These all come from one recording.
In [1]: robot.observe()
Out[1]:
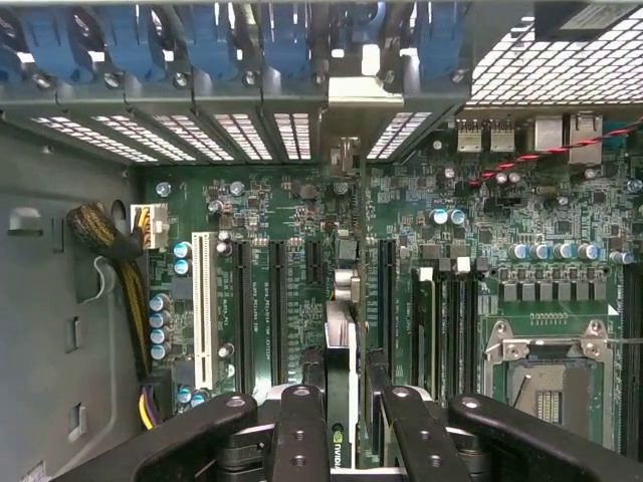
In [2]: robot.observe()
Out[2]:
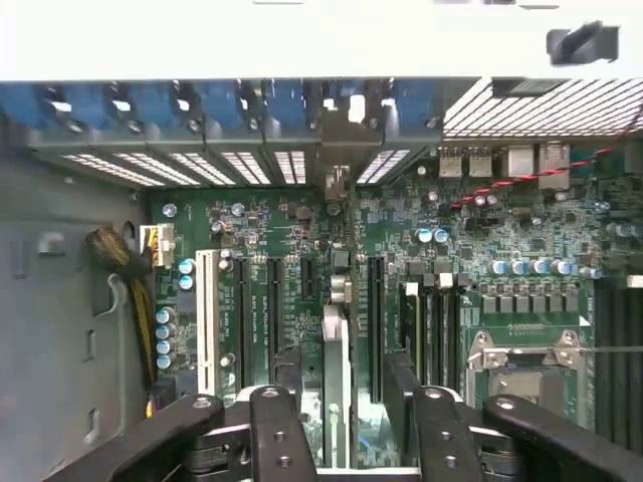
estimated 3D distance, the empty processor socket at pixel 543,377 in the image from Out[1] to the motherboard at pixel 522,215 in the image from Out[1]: 9 cm
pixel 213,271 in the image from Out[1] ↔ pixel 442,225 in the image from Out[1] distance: 13 cm
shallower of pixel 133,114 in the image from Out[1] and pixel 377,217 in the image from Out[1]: pixel 133,114 in the image from Out[1]
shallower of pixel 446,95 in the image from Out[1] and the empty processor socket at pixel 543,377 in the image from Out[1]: pixel 446,95 in the image from Out[1]
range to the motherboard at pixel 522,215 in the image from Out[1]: 23 cm
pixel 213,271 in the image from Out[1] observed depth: 22 cm
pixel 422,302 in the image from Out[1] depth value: 22 cm
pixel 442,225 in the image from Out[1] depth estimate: 23 cm
